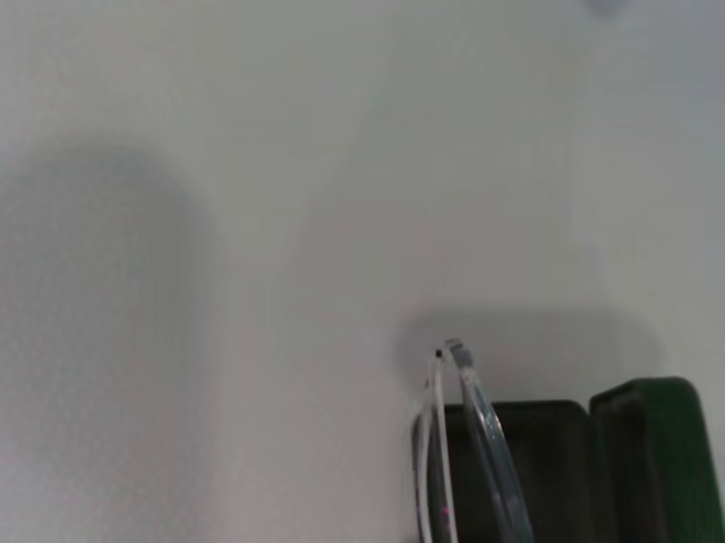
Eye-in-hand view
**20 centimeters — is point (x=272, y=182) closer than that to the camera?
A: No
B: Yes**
A

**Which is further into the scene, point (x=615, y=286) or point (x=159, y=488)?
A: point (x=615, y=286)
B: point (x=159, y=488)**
A

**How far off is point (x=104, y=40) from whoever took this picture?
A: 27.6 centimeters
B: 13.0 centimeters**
A

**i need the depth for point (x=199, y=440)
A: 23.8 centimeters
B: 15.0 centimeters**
A

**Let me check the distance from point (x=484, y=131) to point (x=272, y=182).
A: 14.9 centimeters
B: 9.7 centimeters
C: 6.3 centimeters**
B

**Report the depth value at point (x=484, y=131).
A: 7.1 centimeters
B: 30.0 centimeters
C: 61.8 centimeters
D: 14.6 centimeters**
B

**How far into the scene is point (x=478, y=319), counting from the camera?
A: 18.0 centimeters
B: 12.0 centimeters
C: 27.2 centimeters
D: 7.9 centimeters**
C

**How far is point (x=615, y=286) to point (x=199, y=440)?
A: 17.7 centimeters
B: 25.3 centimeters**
A

